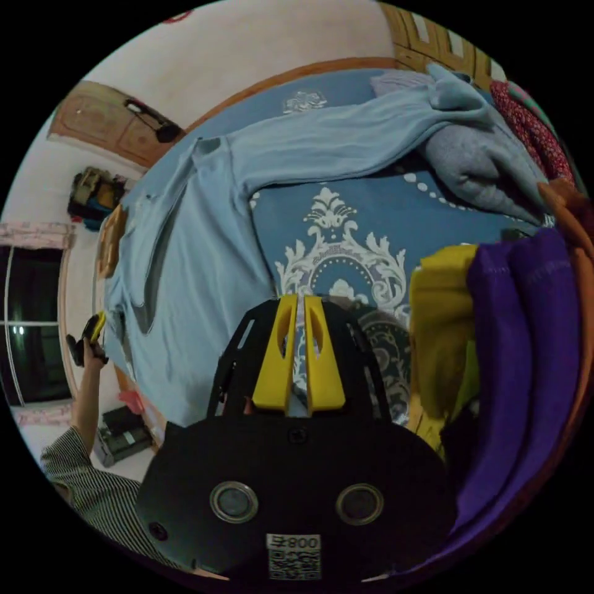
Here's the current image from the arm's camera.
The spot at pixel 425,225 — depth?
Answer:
0.163 m
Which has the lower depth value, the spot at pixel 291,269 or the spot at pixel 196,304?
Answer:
the spot at pixel 291,269
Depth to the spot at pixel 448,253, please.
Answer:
0.116 m
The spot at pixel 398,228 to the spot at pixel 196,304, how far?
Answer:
0.330 m
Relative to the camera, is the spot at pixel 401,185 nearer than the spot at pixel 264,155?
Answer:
yes
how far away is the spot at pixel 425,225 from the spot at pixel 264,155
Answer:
0.276 m
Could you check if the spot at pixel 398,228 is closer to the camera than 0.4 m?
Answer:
yes
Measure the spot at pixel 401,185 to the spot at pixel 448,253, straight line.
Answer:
0.120 m
